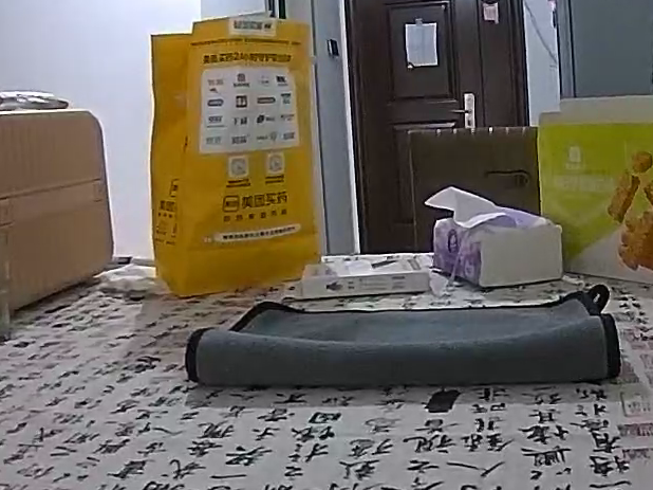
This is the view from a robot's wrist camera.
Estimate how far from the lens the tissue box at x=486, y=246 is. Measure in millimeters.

Approximately 783 mm.

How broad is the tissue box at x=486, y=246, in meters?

About 0.085 m.

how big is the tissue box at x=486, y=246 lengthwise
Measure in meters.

About 0.149 m.

